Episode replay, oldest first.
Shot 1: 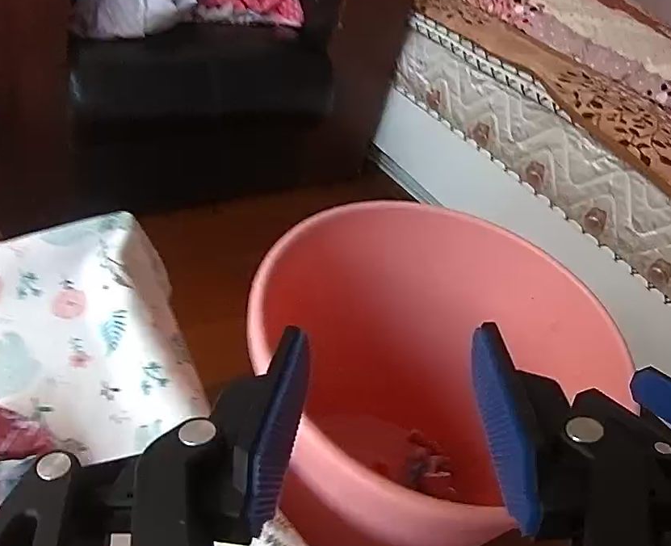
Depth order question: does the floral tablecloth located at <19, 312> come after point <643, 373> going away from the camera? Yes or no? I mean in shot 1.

yes

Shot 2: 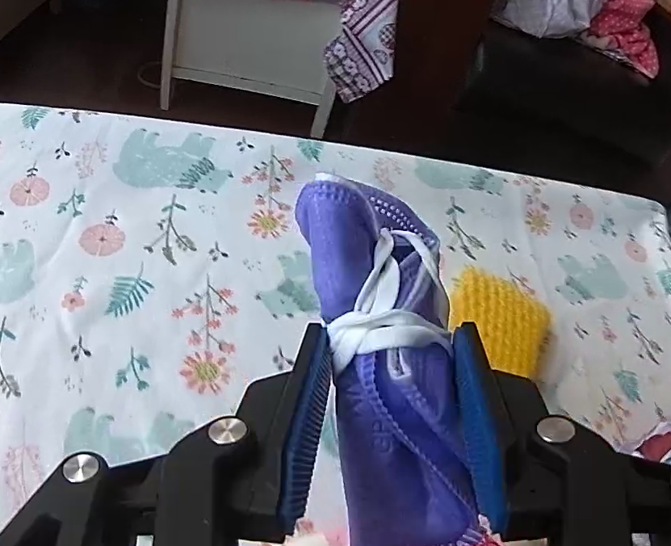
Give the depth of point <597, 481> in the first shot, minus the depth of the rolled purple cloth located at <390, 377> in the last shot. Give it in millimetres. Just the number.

-47

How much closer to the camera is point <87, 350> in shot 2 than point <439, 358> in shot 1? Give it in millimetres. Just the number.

193

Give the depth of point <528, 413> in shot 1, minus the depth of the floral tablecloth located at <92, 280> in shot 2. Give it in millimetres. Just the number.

-134

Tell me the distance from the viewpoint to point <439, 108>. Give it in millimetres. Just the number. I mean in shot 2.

930

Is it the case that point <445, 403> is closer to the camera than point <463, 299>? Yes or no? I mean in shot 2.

yes

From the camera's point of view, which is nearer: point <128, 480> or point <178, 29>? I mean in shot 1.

point <128, 480>

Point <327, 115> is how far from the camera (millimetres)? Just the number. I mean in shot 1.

1078

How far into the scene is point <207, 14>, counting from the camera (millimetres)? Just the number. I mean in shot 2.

868

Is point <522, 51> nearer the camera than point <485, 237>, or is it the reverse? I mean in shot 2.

point <485, 237>

